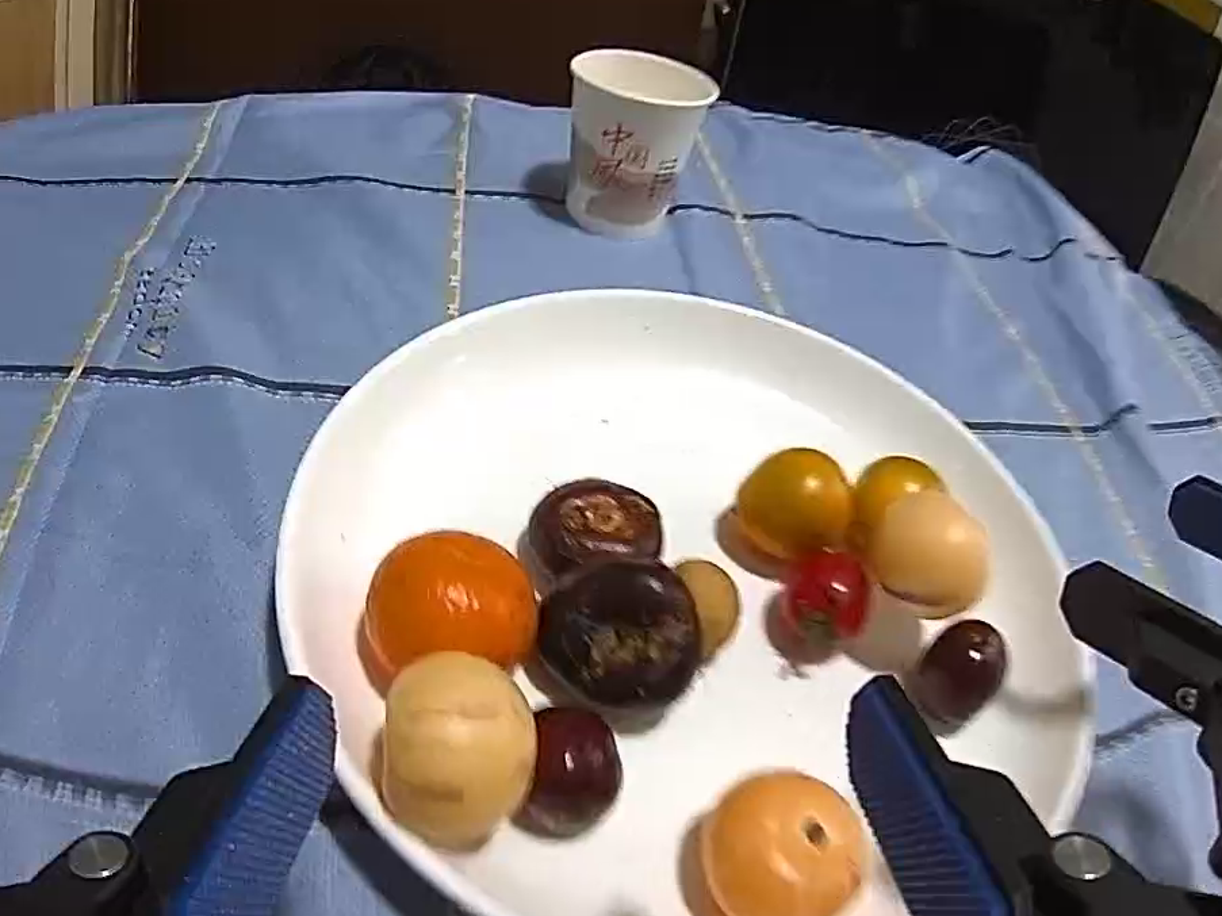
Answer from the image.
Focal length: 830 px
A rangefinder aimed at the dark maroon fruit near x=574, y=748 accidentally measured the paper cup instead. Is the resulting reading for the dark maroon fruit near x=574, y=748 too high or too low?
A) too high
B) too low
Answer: A
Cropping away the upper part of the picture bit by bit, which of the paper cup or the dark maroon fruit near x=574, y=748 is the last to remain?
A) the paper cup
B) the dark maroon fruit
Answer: B
